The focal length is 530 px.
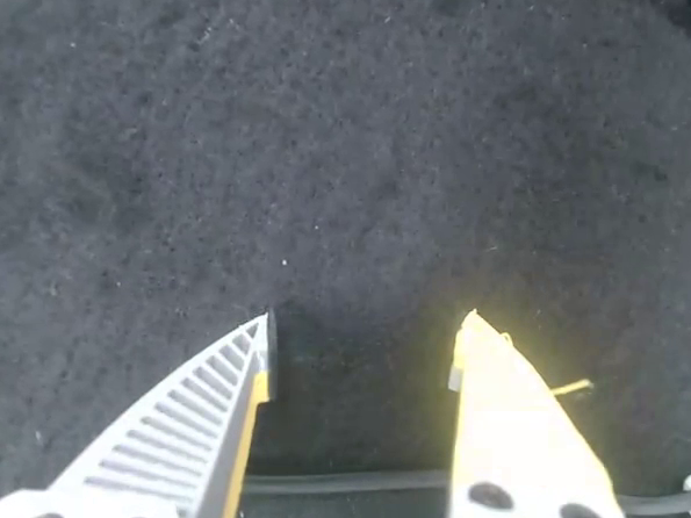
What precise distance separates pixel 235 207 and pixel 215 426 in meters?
0.05

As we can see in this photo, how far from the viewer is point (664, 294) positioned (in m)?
0.14

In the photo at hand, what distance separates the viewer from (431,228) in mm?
125

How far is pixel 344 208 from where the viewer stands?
0.12 meters

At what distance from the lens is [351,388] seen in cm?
12.5

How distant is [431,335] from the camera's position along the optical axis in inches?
5.01

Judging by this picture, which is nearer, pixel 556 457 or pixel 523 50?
pixel 556 457

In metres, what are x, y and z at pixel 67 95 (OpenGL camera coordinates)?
(-0.059, 0.035, -0.111)

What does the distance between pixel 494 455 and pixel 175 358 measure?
72 millimetres

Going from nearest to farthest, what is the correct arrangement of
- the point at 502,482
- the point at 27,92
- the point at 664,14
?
the point at 502,482 → the point at 27,92 → the point at 664,14

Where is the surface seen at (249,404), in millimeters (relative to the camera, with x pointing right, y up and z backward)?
(-18, -28, -101)

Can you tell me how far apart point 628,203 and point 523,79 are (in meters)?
0.04

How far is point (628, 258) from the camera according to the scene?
0.13 meters

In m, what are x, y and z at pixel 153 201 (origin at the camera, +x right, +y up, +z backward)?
(-0.042, 0.013, -0.116)

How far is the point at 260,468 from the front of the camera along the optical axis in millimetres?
123

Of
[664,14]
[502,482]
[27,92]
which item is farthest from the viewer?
[664,14]

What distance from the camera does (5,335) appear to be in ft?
0.37

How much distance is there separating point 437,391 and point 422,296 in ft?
0.08

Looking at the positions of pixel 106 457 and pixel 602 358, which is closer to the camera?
pixel 106 457

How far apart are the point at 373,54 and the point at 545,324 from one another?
76mm

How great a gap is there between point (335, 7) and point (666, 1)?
0.08 m

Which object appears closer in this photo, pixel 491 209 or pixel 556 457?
pixel 556 457

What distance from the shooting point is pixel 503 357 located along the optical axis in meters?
0.10
